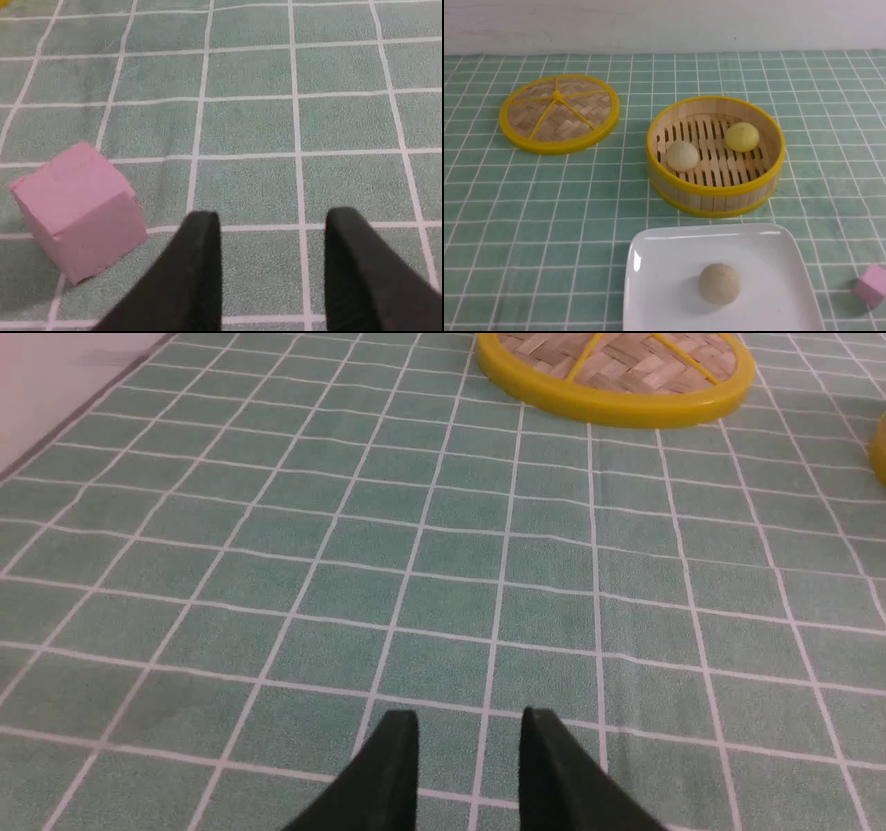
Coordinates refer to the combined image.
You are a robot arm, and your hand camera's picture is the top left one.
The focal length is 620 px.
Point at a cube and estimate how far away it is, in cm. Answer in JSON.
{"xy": [77, 211], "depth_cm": 22.9}
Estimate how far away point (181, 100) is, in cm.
32.3
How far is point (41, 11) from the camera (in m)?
0.394
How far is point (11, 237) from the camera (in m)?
0.267
